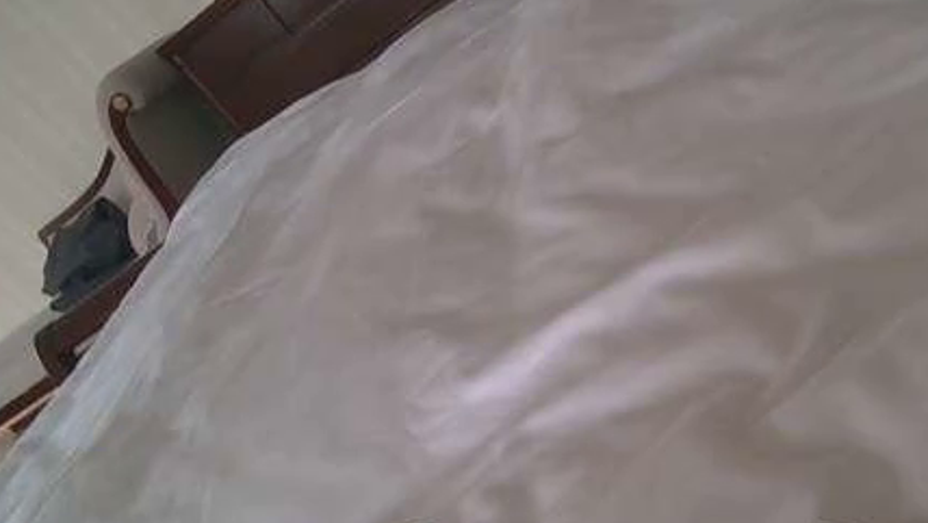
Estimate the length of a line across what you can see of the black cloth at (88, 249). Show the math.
Actual size ~ 38.7 cm
Edges: (44, 284), (126, 220)
Apparent size = sqrt((126 - 44)**2 + (284 - 220)**2) = 104 px
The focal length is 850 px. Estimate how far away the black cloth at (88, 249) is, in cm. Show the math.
Distance from the camera = focal length * actual size / apparent size = 850 * 38.7 / 104 = 316.3 cm
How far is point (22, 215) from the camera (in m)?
3.52
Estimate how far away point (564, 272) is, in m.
0.44
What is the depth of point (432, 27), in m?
1.25
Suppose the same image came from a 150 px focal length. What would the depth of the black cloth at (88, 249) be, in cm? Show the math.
Distance from the camera = focal length * actual size / apparent size = 150 * 38.7 / 104 = 55.8 cm
